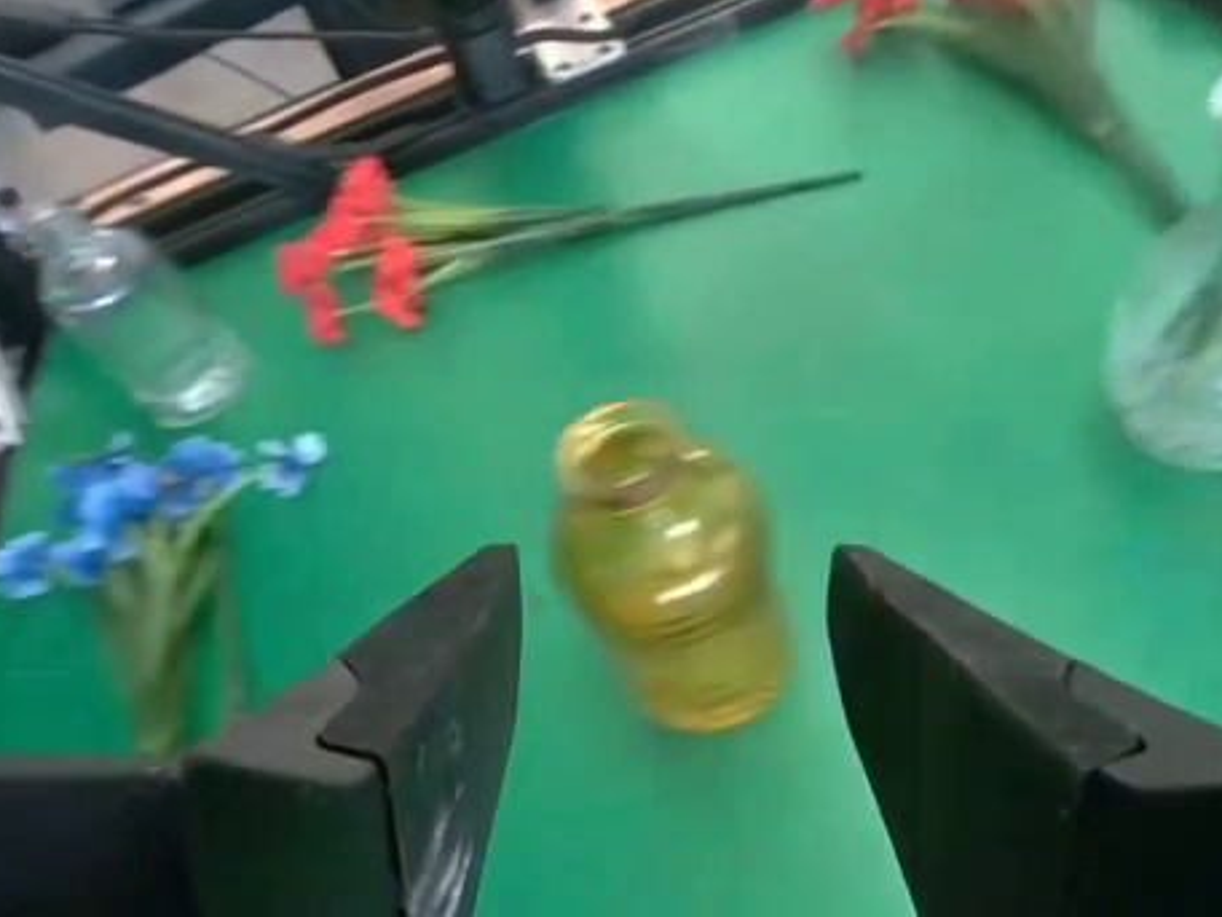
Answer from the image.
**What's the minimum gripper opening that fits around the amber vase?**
5.9 centimetres.

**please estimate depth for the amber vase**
23.3 centimetres.

